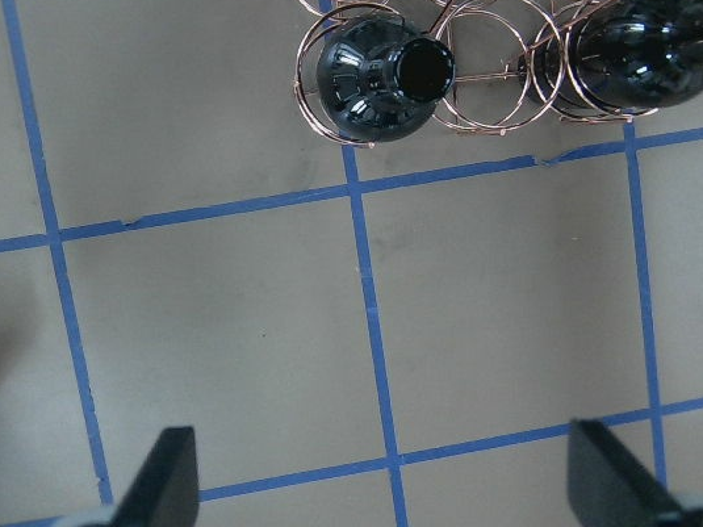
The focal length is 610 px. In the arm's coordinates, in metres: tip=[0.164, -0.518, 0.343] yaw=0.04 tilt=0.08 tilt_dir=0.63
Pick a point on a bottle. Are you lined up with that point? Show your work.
Bottle: pixel (365, 50)
Where the gripper would land: (320, 263)
Gap right in the image ~ 0.018 m
Gap up in the image ~ 0.135 m
Image right, in the arm's axes = (cos(yaw), sin(yaw)) = (cos(0.04), sin(0.04)) = (0.999, 0.040)
Image up, in the arm's axes = (-sin(yaw), cos(yaw)) = (-0.040, 0.999)
Move = gap right * image right + gap up * image up = 0.018 * (0.999, 0.040) + 0.135 * (-0.040, 0.999) = (0.013, 0.136) m
Goal = tip + move = (0.164, -0.518) + (0.013, 0.136) = (0.177, -0.382) m
Length of the move = sqrt(0.013**2 + 0.136**2) = 0.137 m
Lined up (within 0.02 m)? 0.137 >= 0.02, so no
